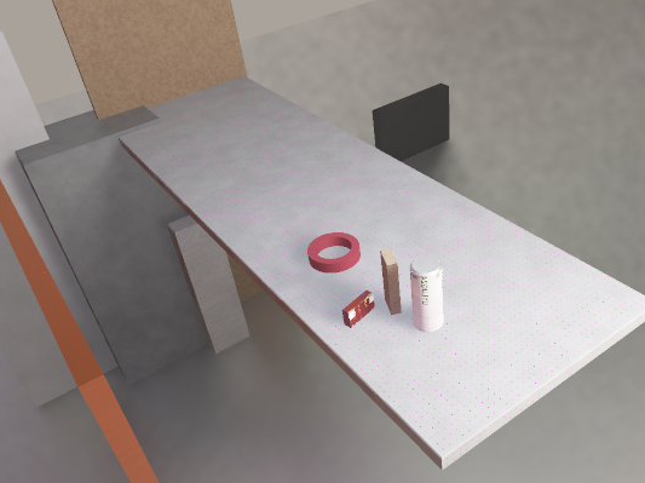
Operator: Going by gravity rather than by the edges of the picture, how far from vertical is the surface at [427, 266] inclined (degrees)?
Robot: 88°.
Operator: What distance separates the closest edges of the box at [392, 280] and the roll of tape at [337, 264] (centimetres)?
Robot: 12.5 centimeters.
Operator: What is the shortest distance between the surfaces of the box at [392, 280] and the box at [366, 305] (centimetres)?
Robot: 2.4 centimeters.
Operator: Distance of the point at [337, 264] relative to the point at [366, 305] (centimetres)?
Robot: 14.3 centimeters.
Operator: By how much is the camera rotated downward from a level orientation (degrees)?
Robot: 35°.
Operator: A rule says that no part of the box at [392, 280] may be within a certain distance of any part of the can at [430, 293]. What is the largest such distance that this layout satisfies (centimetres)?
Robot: 3.0 centimeters.
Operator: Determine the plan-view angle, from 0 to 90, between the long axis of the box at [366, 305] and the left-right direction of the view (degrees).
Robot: 46°.
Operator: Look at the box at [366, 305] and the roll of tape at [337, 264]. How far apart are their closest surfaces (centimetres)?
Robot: 11.8 centimeters.
